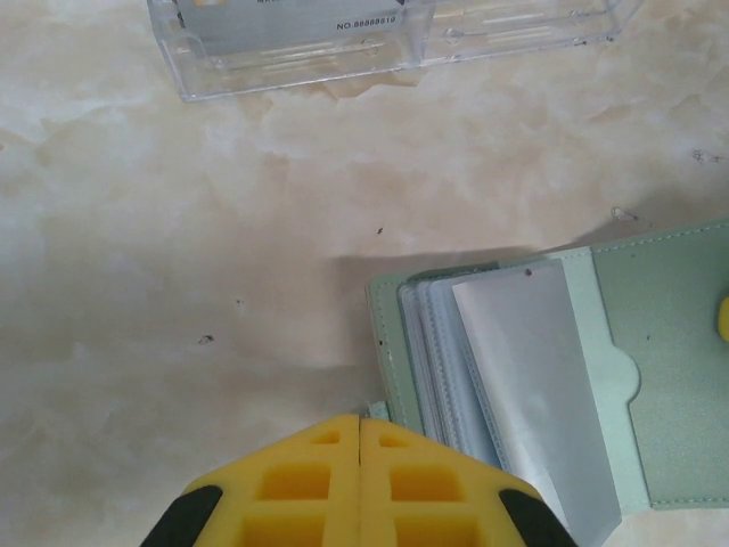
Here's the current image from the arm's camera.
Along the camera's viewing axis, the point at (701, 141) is 202 mm out.
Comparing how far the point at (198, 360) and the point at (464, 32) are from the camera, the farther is the point at (464, 32).
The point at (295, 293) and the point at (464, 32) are 136 mm apart.
